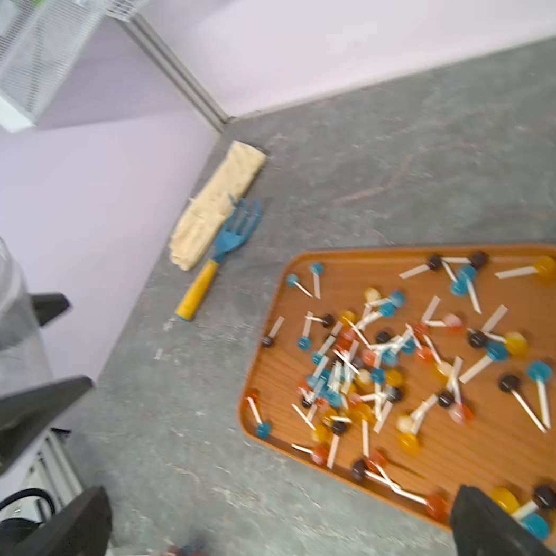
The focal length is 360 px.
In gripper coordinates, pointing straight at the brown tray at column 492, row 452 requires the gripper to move down.
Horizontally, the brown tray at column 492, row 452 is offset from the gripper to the right.
